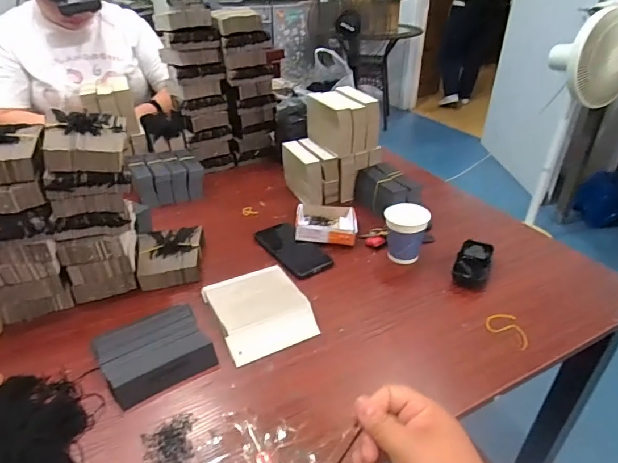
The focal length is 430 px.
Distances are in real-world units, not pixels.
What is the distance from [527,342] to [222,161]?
30.89 inches

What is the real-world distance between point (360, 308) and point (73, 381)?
40.9cm

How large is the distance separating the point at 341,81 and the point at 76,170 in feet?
2.29

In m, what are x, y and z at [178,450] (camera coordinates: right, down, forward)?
(-0.146, 0.243, 0.482)

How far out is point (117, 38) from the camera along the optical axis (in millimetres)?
1285

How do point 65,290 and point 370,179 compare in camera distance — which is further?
point 370,179

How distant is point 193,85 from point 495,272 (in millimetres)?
744

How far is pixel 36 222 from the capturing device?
1.922ft

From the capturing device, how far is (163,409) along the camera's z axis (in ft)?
1.72

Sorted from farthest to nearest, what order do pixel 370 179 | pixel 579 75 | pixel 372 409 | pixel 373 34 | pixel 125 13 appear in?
pixel 373 34
pixel 579 75
pixel 125 13
pixel 370 179
pixel 372 409

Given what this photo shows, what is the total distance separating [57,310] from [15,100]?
0.86m

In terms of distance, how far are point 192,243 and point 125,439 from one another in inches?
13.62

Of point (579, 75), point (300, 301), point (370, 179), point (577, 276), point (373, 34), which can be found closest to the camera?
point (300, 301)

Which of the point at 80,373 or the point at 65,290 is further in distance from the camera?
the point at 65,290

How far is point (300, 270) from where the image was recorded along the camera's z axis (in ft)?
2.47

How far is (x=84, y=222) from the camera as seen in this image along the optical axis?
2.072 feet

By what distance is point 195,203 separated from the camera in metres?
0.97

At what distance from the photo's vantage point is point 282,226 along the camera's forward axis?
0.86 metres

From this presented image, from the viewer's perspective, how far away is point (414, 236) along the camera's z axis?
73.5cm

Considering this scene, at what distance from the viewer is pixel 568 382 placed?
80.6 cm

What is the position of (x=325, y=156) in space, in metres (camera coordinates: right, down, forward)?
(0.033, -0.155, 0.890)

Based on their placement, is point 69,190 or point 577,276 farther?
point 577,276

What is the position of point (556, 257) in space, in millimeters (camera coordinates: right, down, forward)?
(428, 45, 750)
